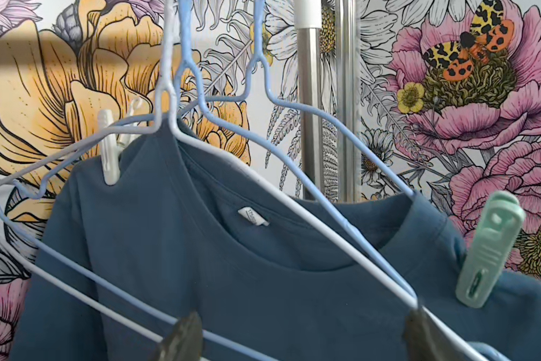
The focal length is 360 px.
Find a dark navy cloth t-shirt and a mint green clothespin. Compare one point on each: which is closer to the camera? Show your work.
Dark navy cloth t-shirt: at (162, 232), depth ~ 28.0 cm
Mint green clothespin: at (502, 218), depth ~ 14.8 cm
Compare the depths: 14.8 < 28.0
Closer to the camera: mint green clothespin
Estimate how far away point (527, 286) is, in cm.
16.4
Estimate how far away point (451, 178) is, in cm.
71.3
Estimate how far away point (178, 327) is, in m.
0.09
